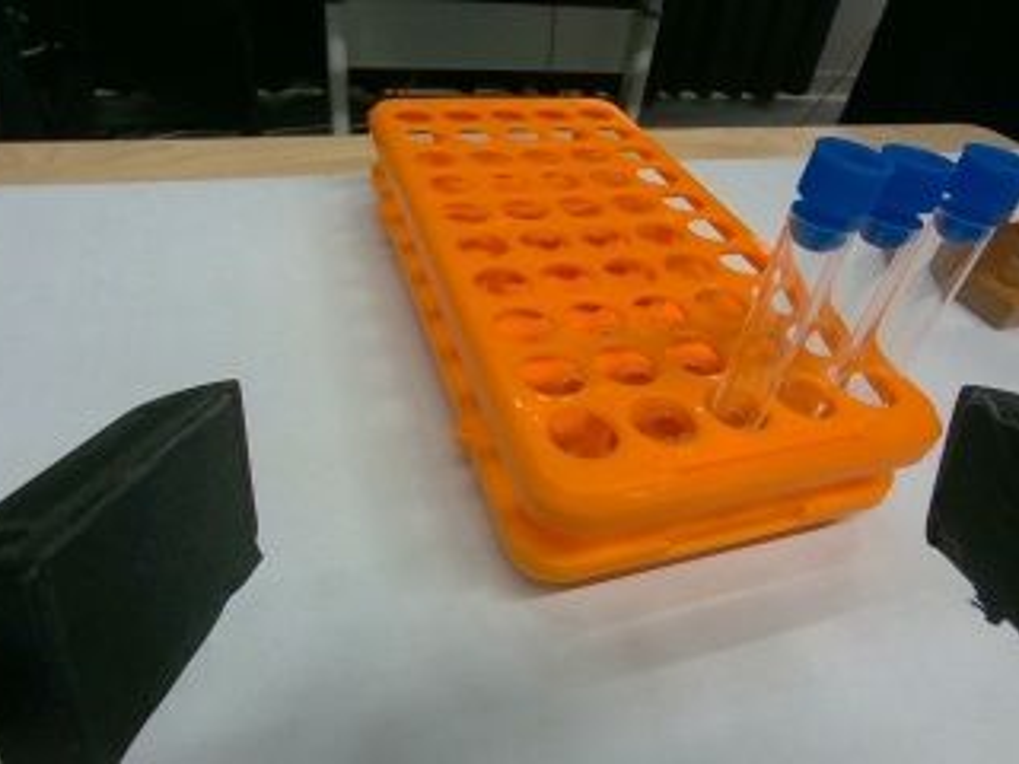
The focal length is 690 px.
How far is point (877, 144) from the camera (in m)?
0.560
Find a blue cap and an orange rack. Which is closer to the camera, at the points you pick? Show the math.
Blue cap: pixel (845, 173), depth ≈ 13.6 cm
Orange rack: pixel (577, 259), depth ≈ 23.5 cm
Compare the depths: 13.6 < 23.5
Answer: blue cap
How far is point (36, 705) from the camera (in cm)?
5.7
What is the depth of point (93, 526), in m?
0.060
